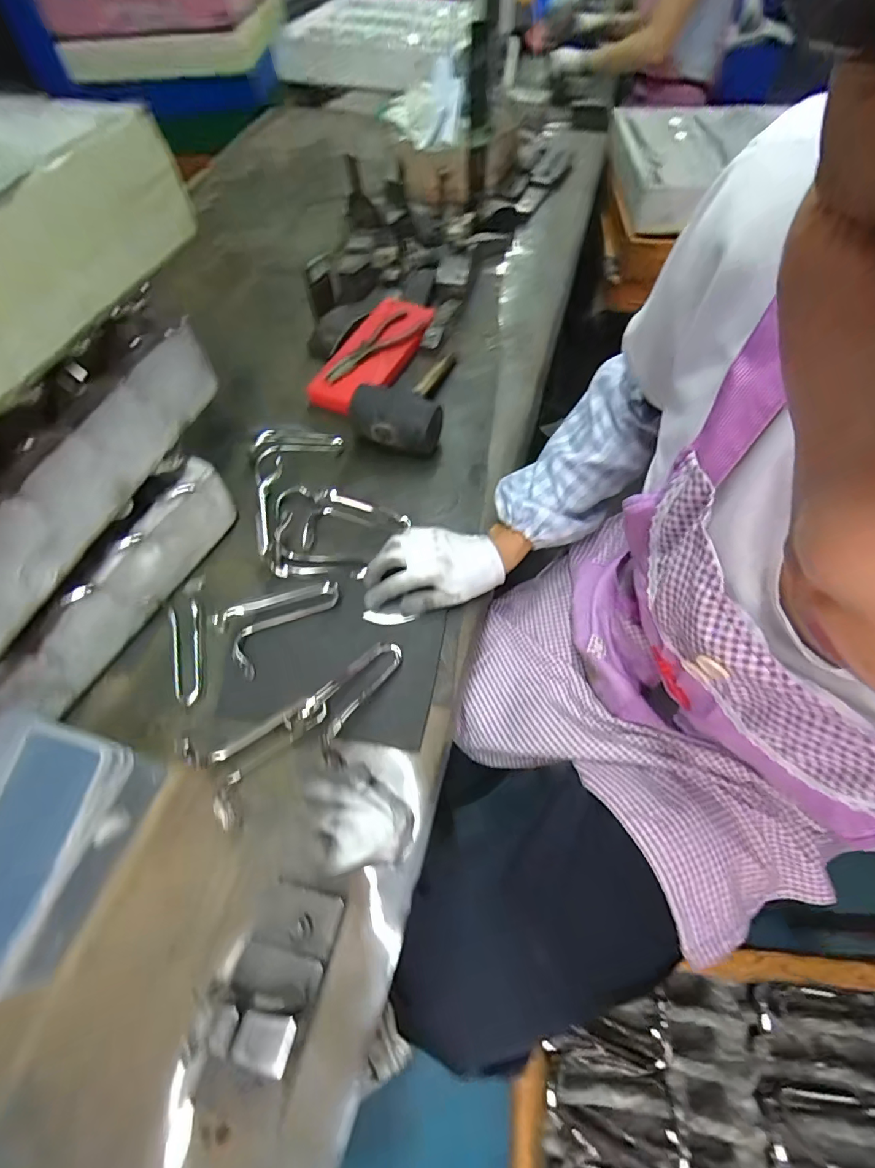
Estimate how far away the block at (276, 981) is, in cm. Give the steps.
Edge pixels: (310, 888), (236, 1069)
Physical size ≈ 14.3 cm
Size in pixels = sqrt((310 - 236)^2 + (1069 - 888)^2) = 196 px
Focal length ≈ 470 px
Depth = focal length * physical size / size in pixels = 470 * 14.3 / 196 = 34.3 cm
